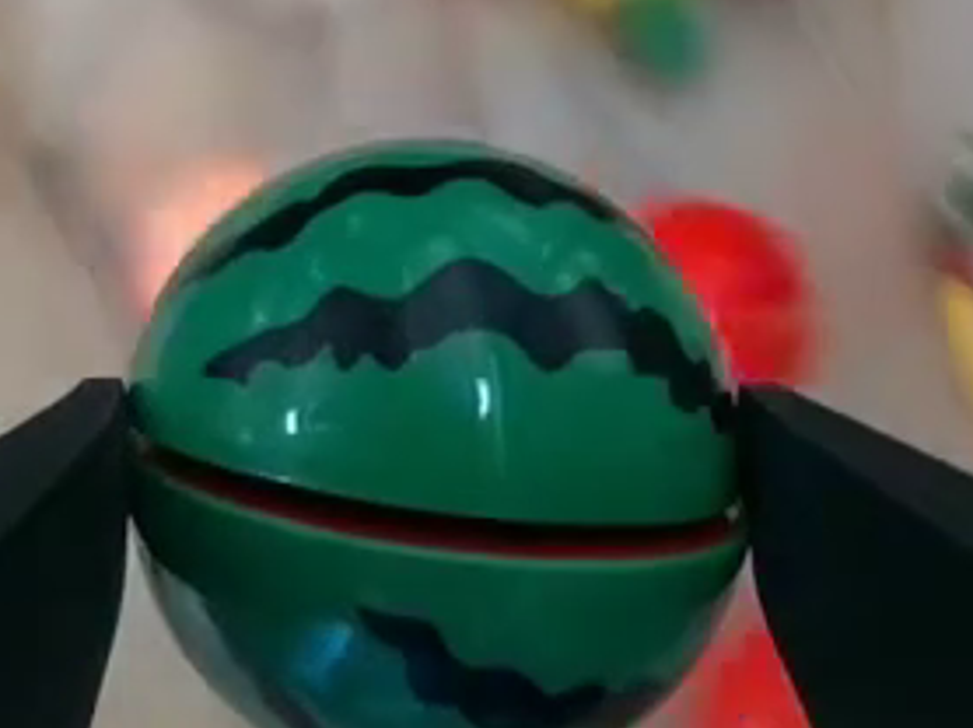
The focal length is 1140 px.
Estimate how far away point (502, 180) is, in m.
0.100
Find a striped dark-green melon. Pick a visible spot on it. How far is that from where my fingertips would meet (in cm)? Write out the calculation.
Where the fingertips would meet: at (433, 433), depth ≈ 11.0 cm
Striped dark-green melon: at (432, 453), depth ≈ 8.7 cm
Forward = object depth - fingertip depth = 8.7 - 11.0 = -2.3 cm
Right of the fingertips ≈ -0.2 cm
Down from the fingertips ≈ -0.2 cm
Straight-line distance = √(forward² + right² + down²) = √((-2.3)² + (-0.2)² + (-0.2)²) = 2.3 cm
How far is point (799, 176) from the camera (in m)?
0.334
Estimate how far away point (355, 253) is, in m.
0.094
